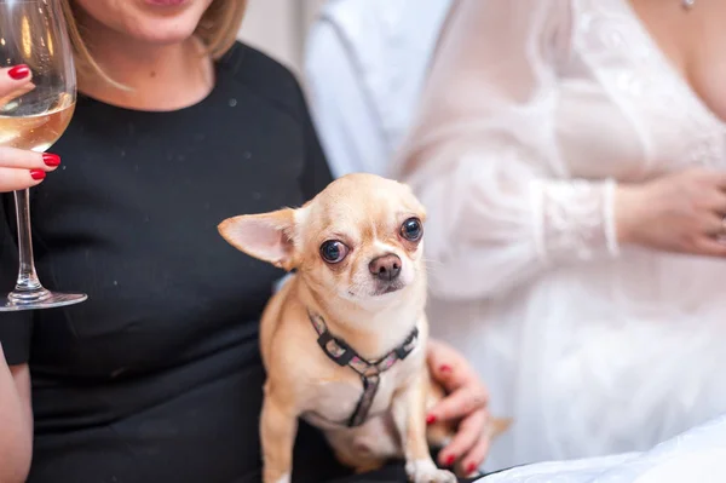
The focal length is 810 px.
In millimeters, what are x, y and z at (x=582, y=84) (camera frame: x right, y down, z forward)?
(276, -198, 1019)

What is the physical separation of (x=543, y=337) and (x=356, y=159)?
473 mm

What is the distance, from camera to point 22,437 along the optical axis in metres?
0.70

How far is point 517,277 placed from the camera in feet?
3.43

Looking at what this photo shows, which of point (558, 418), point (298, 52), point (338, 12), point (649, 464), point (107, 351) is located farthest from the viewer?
point (298, 52)

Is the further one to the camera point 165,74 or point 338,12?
point 338,12

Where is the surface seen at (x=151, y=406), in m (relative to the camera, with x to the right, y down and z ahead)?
(-0.22, 0.17, 0.83)

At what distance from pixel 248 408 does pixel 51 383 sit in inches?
7.9

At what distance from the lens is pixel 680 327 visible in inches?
39.9

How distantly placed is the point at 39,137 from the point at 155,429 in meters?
0.34

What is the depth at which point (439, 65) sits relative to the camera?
1.09m

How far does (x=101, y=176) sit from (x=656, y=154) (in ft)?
2.15

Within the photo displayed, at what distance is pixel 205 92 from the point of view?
89cm

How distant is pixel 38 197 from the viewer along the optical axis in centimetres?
75

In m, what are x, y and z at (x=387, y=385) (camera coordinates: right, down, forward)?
(0.02, 0.12, 0.69)

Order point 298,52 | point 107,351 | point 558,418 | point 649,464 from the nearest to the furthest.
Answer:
point 649,464, point 107,351, point 558,418, point 298,52

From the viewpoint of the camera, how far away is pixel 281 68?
100 cm

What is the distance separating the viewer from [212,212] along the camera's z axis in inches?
32.4

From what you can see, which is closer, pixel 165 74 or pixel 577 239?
pixel 165 74

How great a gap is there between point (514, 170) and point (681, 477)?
1.73 ft

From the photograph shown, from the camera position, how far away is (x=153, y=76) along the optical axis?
33.1 inches

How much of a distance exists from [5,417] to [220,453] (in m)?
0.22
